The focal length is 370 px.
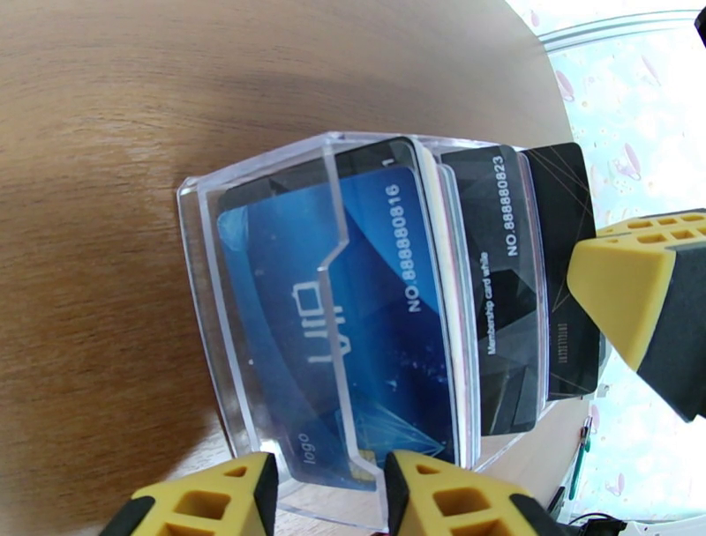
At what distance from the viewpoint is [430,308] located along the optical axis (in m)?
0.067

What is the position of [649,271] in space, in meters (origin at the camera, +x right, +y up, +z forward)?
(0.076, 0.001, 0.065)

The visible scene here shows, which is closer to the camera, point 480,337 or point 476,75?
point 480,337

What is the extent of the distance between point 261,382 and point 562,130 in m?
0.506

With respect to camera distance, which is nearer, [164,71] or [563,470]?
[164,71]

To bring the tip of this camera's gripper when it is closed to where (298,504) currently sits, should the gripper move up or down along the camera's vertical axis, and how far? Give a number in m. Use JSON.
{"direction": "down", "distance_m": 0.028}

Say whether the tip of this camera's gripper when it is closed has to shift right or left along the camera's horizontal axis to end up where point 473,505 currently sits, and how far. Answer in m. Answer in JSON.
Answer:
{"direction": "right", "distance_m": 0.027}

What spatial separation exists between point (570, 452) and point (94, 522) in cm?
58.0

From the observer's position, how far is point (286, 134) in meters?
0.116

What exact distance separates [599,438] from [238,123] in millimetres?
773

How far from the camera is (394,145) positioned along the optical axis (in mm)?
64

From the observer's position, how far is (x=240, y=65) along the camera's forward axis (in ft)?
0.341

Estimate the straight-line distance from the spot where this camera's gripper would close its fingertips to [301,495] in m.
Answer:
0.031

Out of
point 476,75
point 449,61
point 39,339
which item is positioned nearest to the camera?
point 39,339

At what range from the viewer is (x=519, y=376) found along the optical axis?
3.41 inches

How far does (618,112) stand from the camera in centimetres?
43.9

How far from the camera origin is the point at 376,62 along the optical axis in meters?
0.147

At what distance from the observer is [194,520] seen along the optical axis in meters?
0.055

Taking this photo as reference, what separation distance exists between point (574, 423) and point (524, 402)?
47.1cm

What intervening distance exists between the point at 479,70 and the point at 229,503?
284 mm

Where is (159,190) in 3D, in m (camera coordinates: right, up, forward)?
(-0.048, 0.023, 0.089)

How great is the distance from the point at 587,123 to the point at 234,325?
66.1 cm

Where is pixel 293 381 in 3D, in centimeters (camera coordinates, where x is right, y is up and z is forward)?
(-1.0, -2.4, 8.3)

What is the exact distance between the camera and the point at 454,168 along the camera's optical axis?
0.078 meters

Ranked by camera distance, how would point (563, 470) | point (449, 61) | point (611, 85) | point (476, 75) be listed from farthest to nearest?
point (611, 85)
point (563, 470)
point (476, 75)
point (449, 61)

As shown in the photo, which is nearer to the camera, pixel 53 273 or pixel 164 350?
pixel 53 273

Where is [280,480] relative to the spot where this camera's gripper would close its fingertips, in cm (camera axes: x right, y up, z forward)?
(-1.9, -1.0, 0.4)
